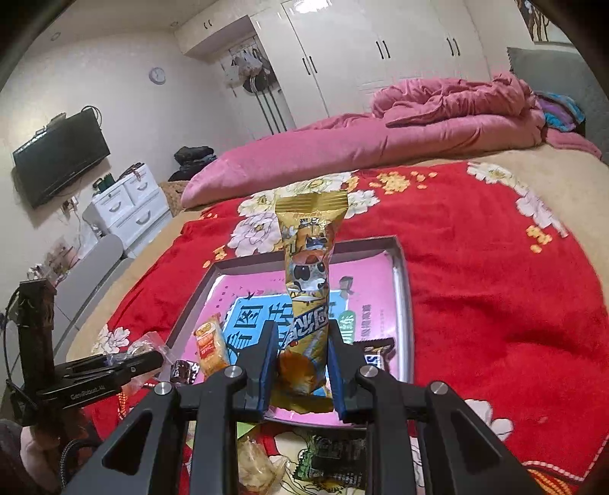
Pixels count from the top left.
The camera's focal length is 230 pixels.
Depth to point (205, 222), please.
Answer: roughly 60.1 centimetres
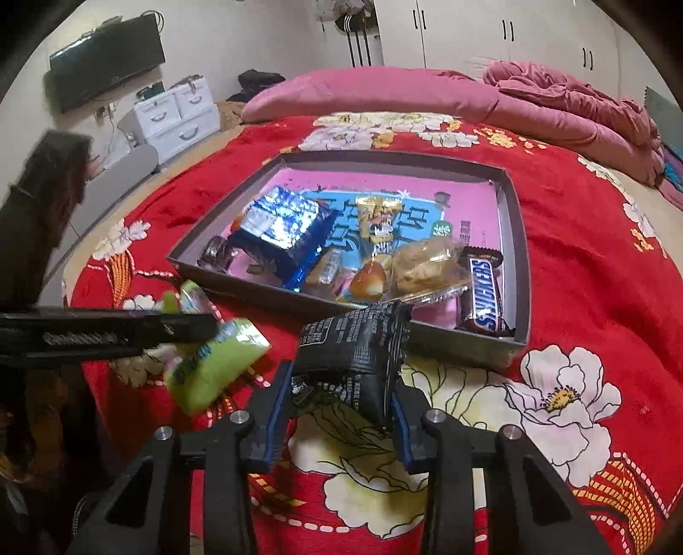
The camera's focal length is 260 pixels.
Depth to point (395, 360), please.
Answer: roughly 10.0 centimetres
